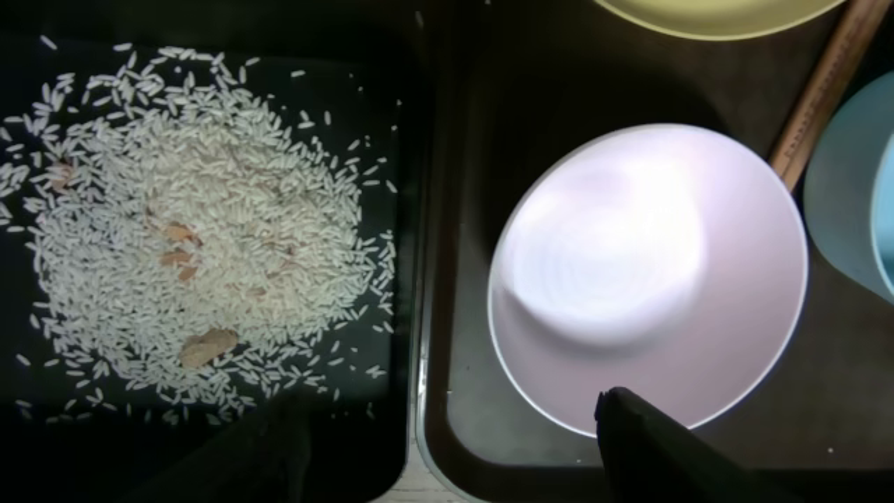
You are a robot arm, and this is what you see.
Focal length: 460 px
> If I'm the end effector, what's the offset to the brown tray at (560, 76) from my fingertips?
Right 4.7 cm, up 5.5 cm and forward 13.2 cm
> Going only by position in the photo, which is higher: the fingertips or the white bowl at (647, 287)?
The white bowl at (647, 287)
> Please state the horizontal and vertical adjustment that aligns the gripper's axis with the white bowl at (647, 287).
Right 9.3 cm and down 3.6 cm
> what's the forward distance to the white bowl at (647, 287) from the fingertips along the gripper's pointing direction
11.3 cm
